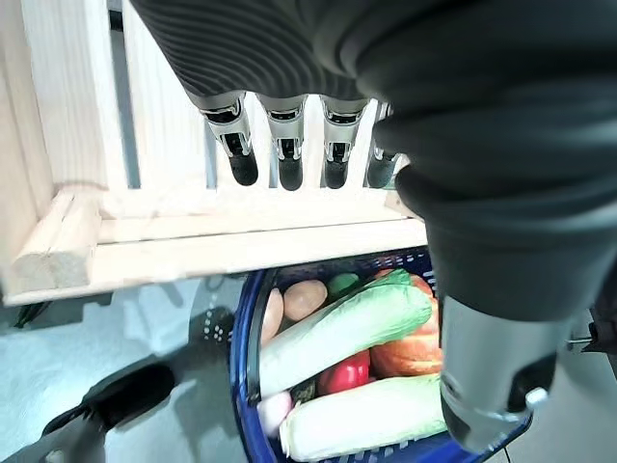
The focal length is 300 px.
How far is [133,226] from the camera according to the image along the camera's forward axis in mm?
239

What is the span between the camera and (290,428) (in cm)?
41.1

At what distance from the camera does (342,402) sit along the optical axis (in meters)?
0.42

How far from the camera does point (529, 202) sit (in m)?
0.05

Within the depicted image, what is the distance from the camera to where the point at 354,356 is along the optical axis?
50.1cm

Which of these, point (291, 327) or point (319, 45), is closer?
point (319, 45)

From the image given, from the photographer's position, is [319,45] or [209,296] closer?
[319,45]

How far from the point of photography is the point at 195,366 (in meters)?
0.62

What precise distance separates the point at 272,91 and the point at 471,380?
0.09 metres

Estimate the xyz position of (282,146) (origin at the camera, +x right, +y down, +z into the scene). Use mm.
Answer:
(-18, -56, 165)

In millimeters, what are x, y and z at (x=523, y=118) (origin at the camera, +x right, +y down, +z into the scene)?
(28, -18, 41)

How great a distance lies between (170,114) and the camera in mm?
280

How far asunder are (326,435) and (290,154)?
0.38 metres

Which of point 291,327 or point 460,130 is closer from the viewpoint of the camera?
point 460,130

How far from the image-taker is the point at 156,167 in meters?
0.29

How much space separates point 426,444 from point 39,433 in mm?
627

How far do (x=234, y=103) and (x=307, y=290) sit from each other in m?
0.40

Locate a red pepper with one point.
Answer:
[339,372]
